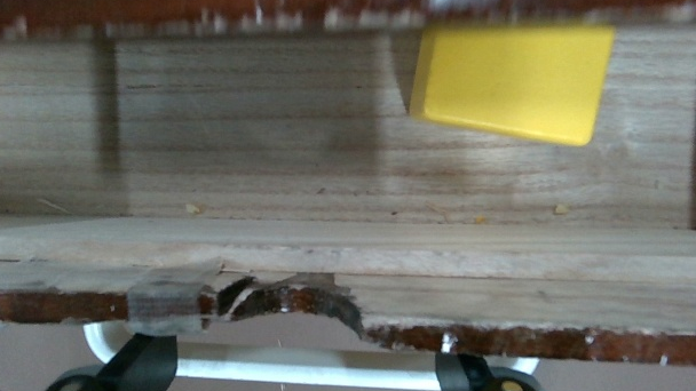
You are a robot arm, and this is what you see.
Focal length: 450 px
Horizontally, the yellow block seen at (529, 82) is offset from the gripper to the right.
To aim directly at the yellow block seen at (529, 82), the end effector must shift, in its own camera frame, up.
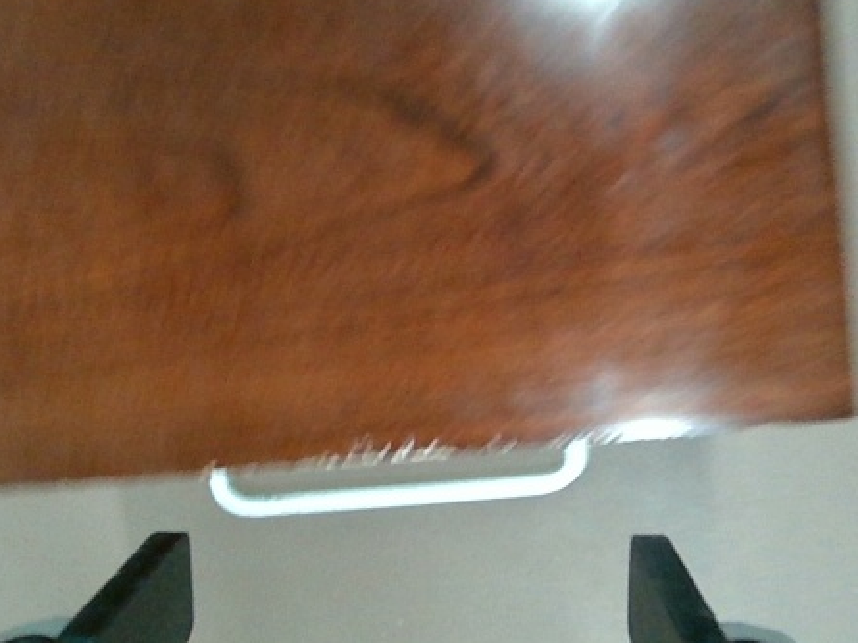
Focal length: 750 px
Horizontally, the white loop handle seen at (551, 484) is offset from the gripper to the right.
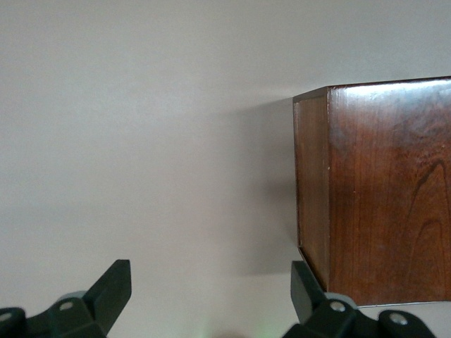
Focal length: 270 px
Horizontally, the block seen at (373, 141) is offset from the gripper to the right.
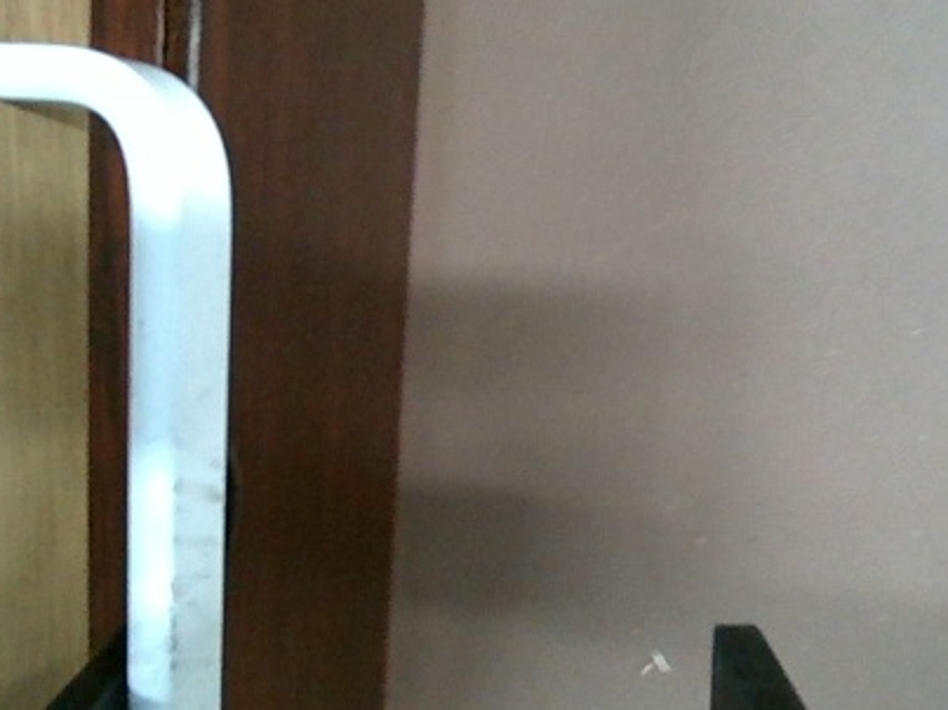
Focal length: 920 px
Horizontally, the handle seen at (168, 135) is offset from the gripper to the left.
